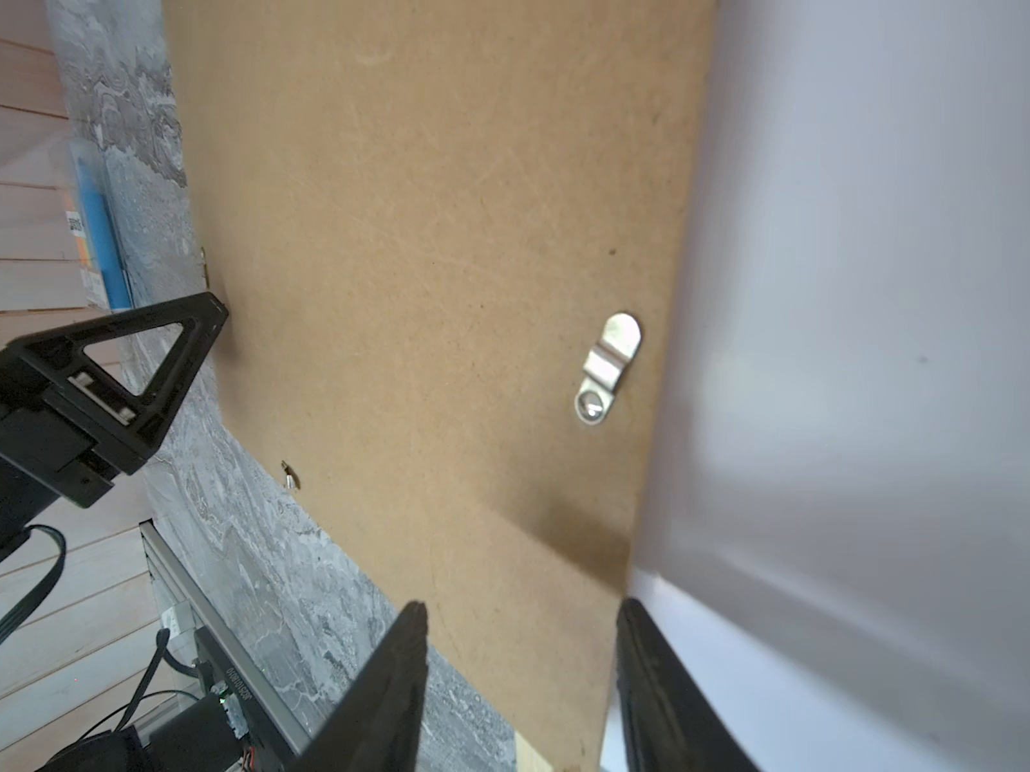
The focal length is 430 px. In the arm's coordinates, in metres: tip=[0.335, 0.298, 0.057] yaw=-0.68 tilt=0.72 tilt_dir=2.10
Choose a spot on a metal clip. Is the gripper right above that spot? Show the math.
Metal clip: pixel (615, 349)
Spot straight below the gripper: (571, 569)
Error right in the image ≈ 0.012 m
Error up in the image ≈ 0.056 m
Image right, in the arm's axes = (cos(yaw), sin(yaw)) = (cos(-0.68), sin(-0.68)) = (0.778, -0.629)
Image up, in the arm's axes = (-sin(yaw), cos(yaw)) = (0.629, 0.778)
Move = error right × image right + error up × image up = 0.012 × (0.778, -0.629) + 0.056 × (0.629, 0.778) = (0.045, 0.036) m
New position = tip + move = (0.335, 0.298) + (0.045, 0.036) = (0.380, 0.334) m
Distance to move = √(0.045² + 0.036²) = 0.058 m
Lined up (within 0.02 m)? 0.058 ≥ 0.02, so no
